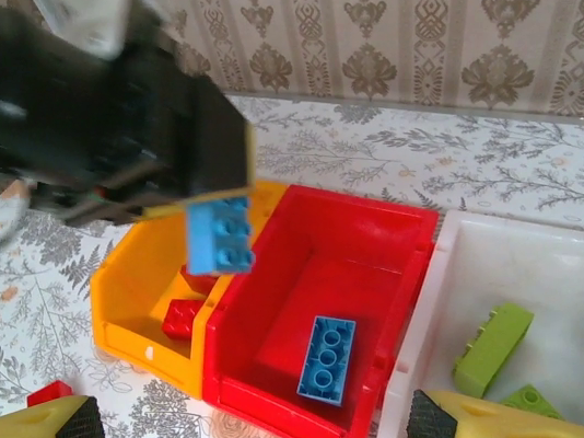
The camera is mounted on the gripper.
Q: Looking at this shot, is the white bin at x=510, y=251 on the left side of the fingertips?
A: No.
Q: Comparing the gripper with the blue brick at x=220, y=234, is the gripper the one farther to the right?
A: Yes.
Q: Is 300 millimetres forward too far, in the sense that the gripper's fingertips would go past the white bin at x=510, y=251?
A: Yes.
